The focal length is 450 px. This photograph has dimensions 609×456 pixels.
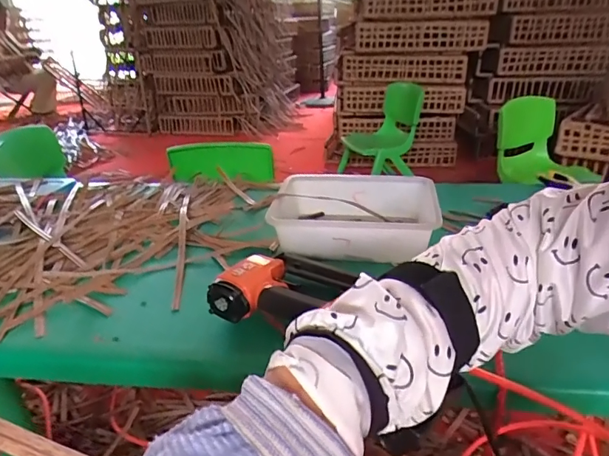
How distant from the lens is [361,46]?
229.1cm

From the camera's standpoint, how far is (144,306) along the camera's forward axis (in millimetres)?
661

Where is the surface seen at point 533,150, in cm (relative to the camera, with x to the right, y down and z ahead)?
(85.5, -28.8, 166.7)

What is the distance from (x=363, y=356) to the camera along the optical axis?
0.224 m

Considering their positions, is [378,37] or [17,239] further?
[378,37]

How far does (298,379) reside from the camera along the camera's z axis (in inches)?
8.41

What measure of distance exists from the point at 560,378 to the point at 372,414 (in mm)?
395

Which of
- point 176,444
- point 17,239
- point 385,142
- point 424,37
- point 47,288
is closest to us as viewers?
point 176,444

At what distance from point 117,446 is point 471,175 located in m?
2.066

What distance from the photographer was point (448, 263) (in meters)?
0.268

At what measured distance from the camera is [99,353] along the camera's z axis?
578 millimetres

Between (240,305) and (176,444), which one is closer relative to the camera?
(176,444)

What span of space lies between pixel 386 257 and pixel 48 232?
2.129 feet

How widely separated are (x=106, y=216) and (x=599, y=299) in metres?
0.888

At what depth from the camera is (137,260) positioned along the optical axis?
0.782m

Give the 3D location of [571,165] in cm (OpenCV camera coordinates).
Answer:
(97.0, -22.7, 162.4)

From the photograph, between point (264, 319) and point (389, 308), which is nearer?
point (389, 308)

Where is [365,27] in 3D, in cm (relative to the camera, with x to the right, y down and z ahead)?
(31.2, -102.6, 228.8)

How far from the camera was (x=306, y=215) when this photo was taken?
2.985 ft

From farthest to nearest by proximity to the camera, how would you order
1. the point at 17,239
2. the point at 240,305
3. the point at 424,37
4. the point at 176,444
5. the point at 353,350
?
the point at 424,37 → the point at 17,239 → the point at 240,305 → the point at 353,350 → the point at 176,444

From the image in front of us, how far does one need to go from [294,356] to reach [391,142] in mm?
2092

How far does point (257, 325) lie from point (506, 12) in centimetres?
183.0

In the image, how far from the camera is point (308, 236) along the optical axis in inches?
28.60
